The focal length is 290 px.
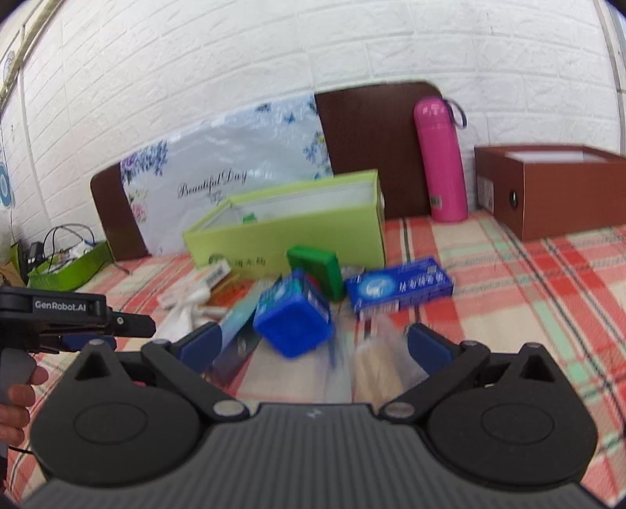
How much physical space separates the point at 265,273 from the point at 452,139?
344mm

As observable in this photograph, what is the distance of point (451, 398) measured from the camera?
0.056 m

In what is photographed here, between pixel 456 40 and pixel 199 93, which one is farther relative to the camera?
pixel 199 93

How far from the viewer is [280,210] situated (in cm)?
52.1

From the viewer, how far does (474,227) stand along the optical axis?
39.3 centimetres

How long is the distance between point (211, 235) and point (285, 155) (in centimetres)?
20.9

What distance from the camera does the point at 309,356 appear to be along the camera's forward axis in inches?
10.34

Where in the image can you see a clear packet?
[382, 360]

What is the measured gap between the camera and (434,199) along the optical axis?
43.7 cm

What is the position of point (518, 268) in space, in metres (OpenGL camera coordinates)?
(0.246, -0.018, -0.286)

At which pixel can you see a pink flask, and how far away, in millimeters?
(440,157), 399 millimeters

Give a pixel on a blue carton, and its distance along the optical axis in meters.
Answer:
[399, 288], 0.297 meters

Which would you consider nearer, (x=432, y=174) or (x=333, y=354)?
(x=333, y=354)

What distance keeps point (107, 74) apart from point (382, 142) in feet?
2.269

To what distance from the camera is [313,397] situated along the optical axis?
218 millimetres

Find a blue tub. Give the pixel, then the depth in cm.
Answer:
[294,321], 24.8 cm

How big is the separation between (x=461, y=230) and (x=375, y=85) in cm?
27.6

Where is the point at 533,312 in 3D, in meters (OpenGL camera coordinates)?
(0.218, -0.058, -0.225)

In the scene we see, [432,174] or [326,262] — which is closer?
[326,262]

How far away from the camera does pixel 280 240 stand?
36.9cm

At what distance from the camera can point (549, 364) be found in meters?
0.061
